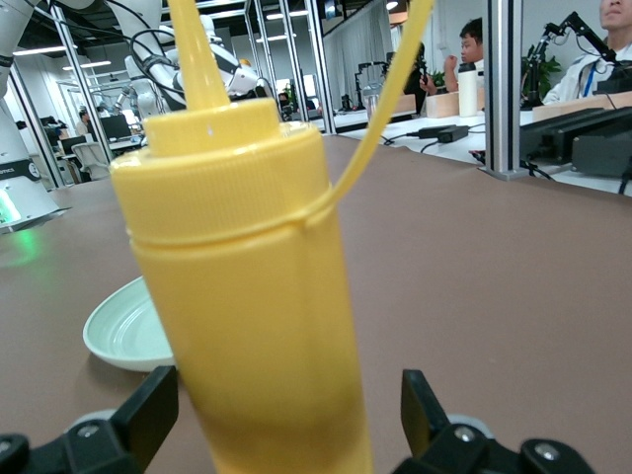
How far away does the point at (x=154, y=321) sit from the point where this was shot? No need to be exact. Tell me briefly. The camera sees the point at (x=154, y=321) at a depth of 346 mm.
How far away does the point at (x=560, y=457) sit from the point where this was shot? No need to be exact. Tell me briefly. The camera sees the point at (x=560, y=457) at a depth of 92 mm.
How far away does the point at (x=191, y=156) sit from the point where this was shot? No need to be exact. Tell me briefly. The camera sees the point at (x=191, y=156) at a depth of 83 mm.
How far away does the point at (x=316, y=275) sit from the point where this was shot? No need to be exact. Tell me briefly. The camera sees the point at (x=316, y=275) at a depth of 100 mm.
